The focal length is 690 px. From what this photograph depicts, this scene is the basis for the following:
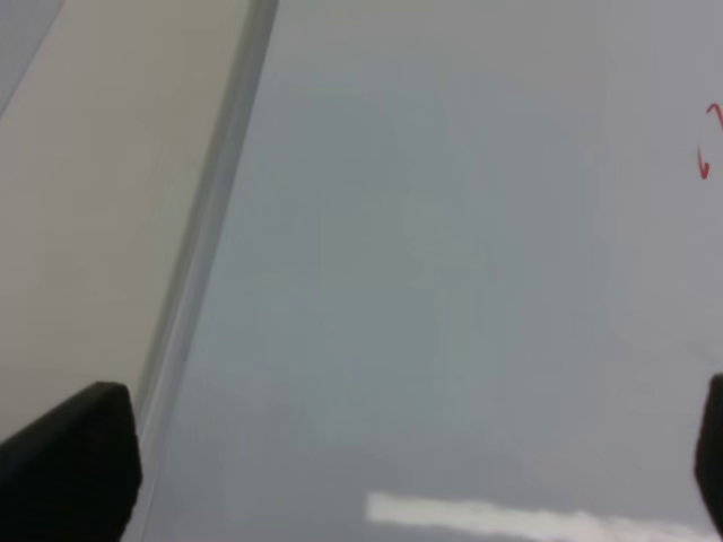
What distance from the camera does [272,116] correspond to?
50.1 cm

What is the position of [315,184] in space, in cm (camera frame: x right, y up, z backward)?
(-3.0, 5.6, -46.9)

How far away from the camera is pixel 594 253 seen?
0.432 metres

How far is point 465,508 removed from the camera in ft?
1.149

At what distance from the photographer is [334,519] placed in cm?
34.8

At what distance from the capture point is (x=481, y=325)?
41.2cm

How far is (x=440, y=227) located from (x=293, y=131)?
0.432 ft

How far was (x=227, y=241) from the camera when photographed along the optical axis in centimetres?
45.5

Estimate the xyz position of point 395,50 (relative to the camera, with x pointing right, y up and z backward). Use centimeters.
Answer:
(2.7, 16.5, -52.5)

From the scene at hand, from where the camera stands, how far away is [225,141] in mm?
498

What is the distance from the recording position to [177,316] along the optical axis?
0.428 meters

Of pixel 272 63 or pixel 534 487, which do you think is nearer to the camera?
pixel 534 487

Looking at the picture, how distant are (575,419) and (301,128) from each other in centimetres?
27.0

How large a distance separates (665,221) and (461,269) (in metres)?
0.132

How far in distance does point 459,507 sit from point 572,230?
191 millimetres

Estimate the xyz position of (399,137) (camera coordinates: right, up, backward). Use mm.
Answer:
(27, 92, -484)

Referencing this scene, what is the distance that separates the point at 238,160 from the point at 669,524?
1.127 feet

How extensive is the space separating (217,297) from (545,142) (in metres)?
0.243

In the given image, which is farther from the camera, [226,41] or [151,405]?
[226,41]

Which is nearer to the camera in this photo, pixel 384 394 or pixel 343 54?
pixel 384 394

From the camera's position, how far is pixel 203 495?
0.359 metres
